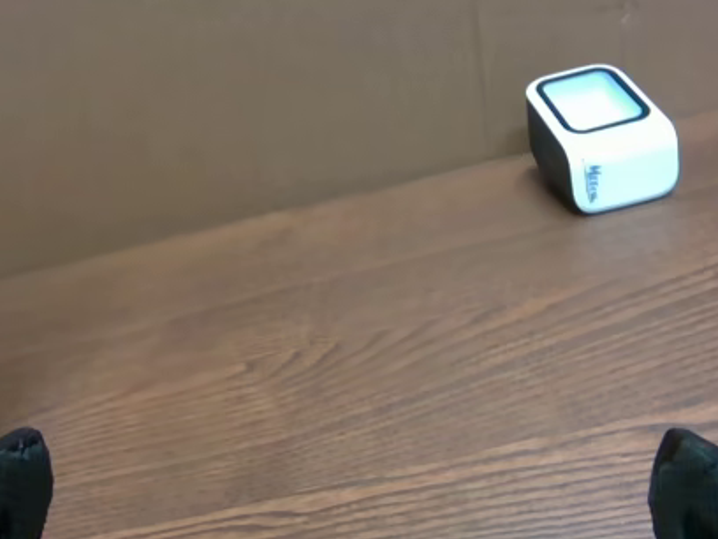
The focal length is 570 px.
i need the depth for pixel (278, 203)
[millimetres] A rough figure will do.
614 millimetres
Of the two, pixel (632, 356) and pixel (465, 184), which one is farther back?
pixel (465, 184)
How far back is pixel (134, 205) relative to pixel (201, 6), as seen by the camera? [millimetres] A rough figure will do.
89 millimetres
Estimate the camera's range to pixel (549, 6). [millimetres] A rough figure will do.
543 millimetres
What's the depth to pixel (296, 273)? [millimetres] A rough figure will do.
489 millimetres
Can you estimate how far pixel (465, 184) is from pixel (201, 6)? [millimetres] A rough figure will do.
298 millimetres
